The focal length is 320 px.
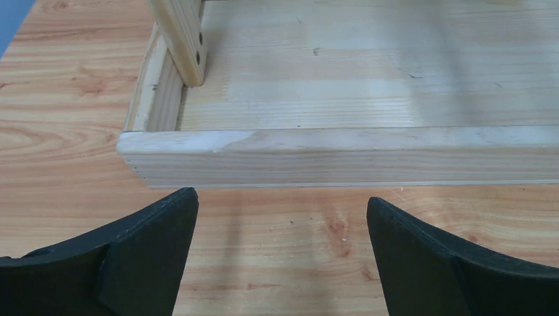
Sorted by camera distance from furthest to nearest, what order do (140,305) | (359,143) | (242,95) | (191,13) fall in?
(242,95), (191,13), (359,143), (140,305)

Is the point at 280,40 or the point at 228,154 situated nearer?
the point at 228,154

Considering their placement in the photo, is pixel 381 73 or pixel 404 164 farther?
pixel 381 73

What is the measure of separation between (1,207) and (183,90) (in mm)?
163

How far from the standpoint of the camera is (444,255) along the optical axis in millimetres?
79

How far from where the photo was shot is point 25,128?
26.7cm

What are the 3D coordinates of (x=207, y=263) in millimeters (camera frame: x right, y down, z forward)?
(-47, 70, 205)

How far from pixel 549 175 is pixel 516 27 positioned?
0.565ft

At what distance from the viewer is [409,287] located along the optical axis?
0.10 meters

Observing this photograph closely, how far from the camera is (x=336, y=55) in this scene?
0.964 feet

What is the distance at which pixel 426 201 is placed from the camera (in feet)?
0.73

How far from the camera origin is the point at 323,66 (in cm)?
28.7

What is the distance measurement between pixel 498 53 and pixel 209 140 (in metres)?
0.28

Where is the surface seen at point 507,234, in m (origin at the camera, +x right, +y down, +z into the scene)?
(0.154, 0.052, 0.210)

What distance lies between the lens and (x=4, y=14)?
0.34 m

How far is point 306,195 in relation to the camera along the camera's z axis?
0.750 ft

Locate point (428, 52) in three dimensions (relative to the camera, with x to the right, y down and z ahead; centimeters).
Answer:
(13.9, -9.9, 29.4)

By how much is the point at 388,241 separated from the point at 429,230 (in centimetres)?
2.3

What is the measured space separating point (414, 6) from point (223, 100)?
8.84 inches

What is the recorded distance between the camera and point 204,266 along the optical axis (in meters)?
0.20

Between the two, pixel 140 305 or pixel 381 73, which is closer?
pixel 140 305

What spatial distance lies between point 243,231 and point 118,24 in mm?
270

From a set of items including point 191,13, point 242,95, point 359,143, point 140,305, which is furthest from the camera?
point 242,95
